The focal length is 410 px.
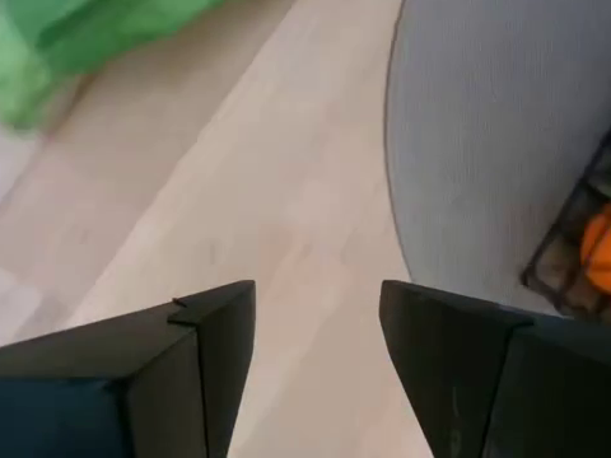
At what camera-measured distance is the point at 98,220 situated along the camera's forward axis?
180 millimetres

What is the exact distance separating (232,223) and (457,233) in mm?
128

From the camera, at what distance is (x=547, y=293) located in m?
0.227

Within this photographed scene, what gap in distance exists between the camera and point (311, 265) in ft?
0.691

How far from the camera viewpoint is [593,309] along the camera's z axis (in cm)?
22.1

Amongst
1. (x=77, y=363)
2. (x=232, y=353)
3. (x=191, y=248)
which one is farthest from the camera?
(x=191, y=248)

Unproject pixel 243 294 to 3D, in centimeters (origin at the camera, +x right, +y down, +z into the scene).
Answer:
(-1.4, 1.4, 9.0)

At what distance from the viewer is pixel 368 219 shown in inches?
8.75

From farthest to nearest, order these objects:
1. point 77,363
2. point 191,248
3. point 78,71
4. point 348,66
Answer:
point 348,66, point 191,248, point 78,71, point 77,363

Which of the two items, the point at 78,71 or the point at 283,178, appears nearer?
the point at 78,71

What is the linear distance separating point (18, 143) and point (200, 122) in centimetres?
7.9

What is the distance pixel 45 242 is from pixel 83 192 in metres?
0.027

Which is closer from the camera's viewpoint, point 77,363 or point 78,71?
point 77,363

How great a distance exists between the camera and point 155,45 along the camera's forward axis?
192 millimetres

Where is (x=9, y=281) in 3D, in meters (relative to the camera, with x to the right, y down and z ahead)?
(-0.126, 0.023, 0.167)

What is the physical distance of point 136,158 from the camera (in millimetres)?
186

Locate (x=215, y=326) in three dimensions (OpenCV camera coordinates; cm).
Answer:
(-1.5, 1.7, 7.0)

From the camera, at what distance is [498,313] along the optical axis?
0.224 ft

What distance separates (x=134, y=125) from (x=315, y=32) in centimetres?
10.5

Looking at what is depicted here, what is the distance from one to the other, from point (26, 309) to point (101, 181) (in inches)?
2.51

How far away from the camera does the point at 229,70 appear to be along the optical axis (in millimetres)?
202

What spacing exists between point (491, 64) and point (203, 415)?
25.8 cm

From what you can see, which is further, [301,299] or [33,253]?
[301,299]
